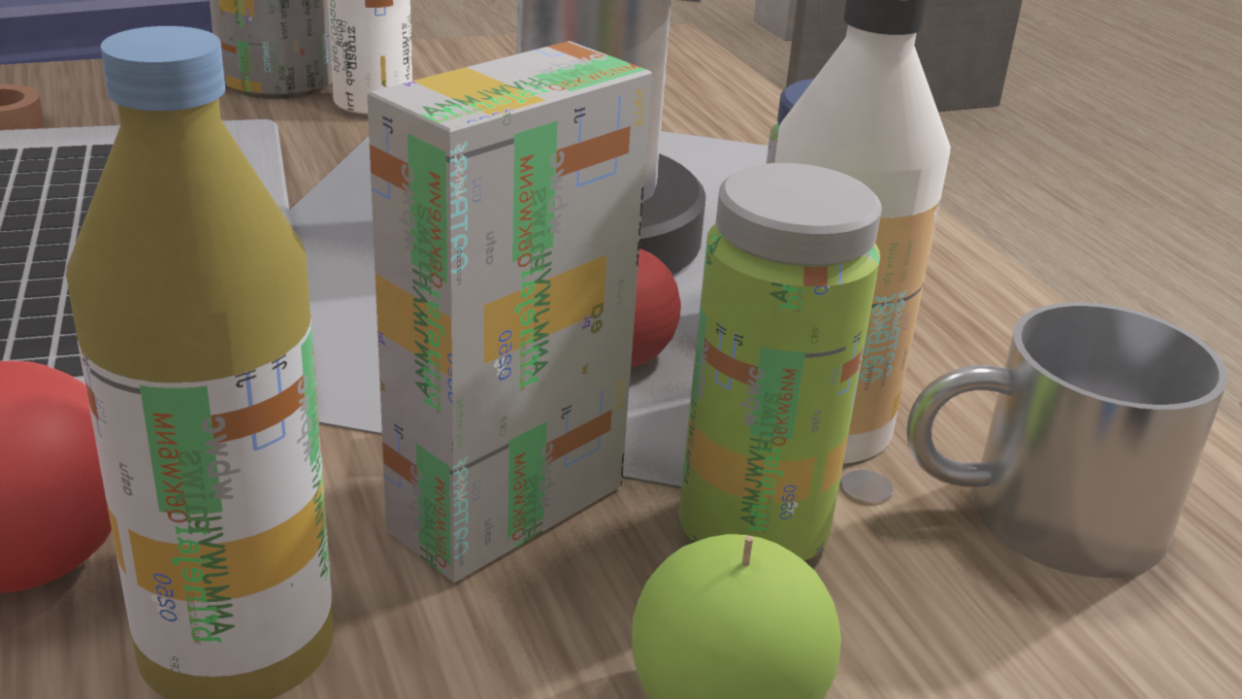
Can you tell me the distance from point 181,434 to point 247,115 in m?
0.546

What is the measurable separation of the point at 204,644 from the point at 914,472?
0.991 feet

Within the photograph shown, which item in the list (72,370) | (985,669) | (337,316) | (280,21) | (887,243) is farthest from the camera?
(280,21)

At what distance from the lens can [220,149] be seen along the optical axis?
1.156 feet

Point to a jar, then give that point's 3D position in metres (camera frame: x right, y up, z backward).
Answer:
(778,353), at (0.054, -0.001, -0.440)

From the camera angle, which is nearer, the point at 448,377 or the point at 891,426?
the point at 448,377

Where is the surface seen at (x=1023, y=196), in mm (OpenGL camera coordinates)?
(835, 317, -2689)

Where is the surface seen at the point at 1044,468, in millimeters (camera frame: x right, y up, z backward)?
(162, -45, -494)

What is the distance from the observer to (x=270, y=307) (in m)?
0.362

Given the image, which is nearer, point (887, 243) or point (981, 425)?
point (887, 243)

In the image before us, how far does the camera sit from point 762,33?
3.554 meters

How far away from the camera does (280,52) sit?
0.874m

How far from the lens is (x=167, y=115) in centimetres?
34.0

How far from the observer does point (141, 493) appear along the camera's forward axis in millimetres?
380

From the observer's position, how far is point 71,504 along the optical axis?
436 millimetres

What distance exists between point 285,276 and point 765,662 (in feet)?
0.593

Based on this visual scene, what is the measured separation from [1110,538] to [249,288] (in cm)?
33.4

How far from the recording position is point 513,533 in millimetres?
494

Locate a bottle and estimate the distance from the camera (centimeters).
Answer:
(201, 386), 36.0 centimeters
